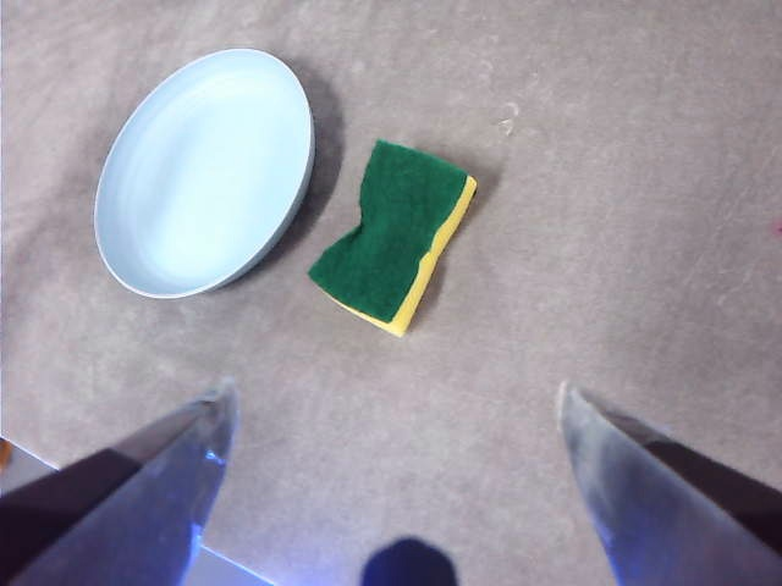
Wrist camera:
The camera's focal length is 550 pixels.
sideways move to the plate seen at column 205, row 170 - 15 centimeters left.
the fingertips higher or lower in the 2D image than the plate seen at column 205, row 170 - Lower.
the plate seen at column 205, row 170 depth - 44 centimeters.
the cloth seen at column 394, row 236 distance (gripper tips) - 19 centimeters.
